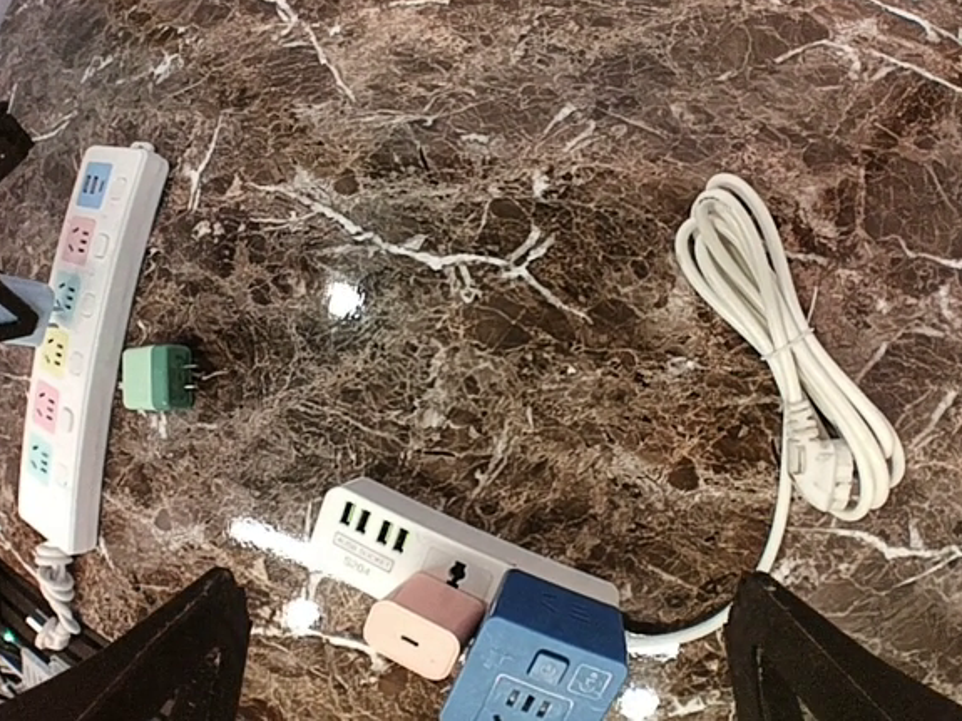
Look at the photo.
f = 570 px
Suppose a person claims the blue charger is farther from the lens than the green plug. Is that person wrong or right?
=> Wrong.
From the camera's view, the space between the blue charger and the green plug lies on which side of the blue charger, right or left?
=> Left.
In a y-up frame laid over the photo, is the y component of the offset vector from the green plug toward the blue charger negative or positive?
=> Negative.
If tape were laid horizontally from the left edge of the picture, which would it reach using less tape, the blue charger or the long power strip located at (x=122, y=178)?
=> The long power strip.
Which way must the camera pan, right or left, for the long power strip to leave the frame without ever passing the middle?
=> Right.
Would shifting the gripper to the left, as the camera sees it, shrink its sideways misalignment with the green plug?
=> Yes.
